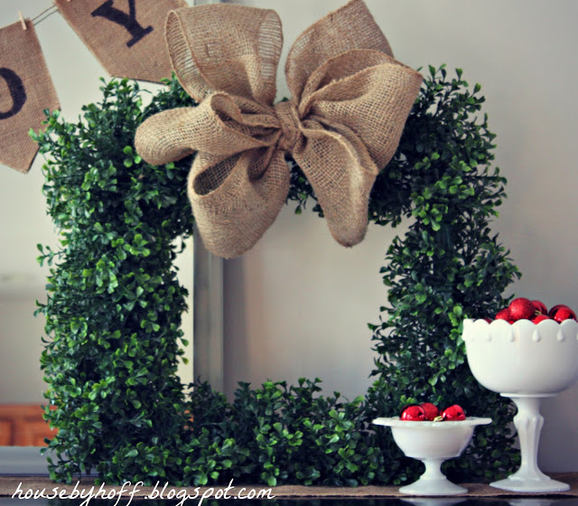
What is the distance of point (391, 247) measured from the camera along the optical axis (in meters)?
1.06

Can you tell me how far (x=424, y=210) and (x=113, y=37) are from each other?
1.92 ft

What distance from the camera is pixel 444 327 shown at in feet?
3.36

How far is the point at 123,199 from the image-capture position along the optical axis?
104 centimetres

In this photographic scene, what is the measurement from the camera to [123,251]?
1004 millimetres

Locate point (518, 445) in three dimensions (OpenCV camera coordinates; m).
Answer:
(0.36, 0.30, 1.13)

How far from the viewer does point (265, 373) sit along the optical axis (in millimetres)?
1163

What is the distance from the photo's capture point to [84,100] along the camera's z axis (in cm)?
119

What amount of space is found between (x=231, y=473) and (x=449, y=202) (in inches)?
19.2

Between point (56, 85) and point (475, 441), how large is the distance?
85 centimetres

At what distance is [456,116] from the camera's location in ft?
3.97

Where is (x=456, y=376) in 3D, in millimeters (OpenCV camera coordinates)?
(235, 173, 1011)

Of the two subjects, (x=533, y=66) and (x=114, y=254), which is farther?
(x=533, y=66)

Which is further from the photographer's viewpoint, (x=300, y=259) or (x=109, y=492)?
(x=300, y=259)

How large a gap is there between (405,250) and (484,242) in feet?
0.37

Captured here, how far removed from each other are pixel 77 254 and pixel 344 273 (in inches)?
16.6

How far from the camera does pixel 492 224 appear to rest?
117 centimetres

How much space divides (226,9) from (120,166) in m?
0.27

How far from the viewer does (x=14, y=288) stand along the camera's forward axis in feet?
3.83

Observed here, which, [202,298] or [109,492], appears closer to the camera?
[109,492]

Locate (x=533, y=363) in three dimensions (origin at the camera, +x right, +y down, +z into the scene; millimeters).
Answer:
(310, 140, 915)
